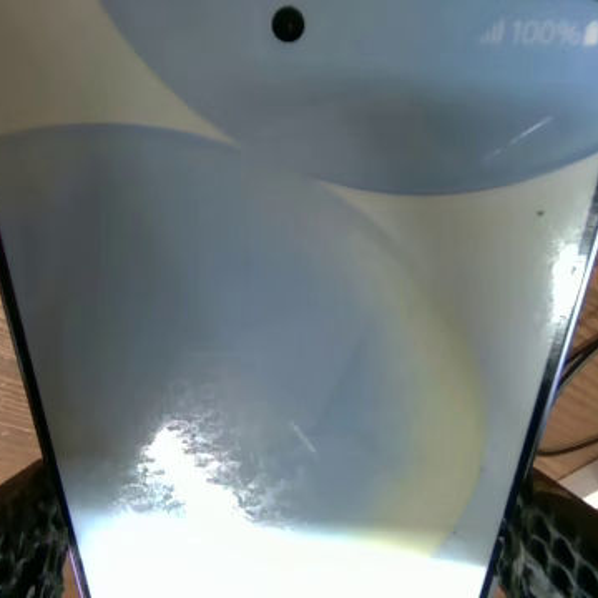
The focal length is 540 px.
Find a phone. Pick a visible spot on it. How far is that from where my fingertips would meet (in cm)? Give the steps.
Where the fingertips would meet: pixel (290, 491), depth ≈ 9.5 cm
Phone: pixel (296, 183), depth ≈ 6.3 cm
Ahead = object depth - fingertip depth = 6.3 - 9.5 = -3.2 cm
Right of the fingertips ≈ 0.1 cm
Down from the fingertips ≈ -4.7 cm
Distance = √(ahead² + right² + down²) = √((-3.2)² + 0.1² + (-4.7)²) = 5.7 cm
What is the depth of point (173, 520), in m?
0.086
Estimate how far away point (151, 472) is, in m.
0.082
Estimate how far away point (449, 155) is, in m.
0.061
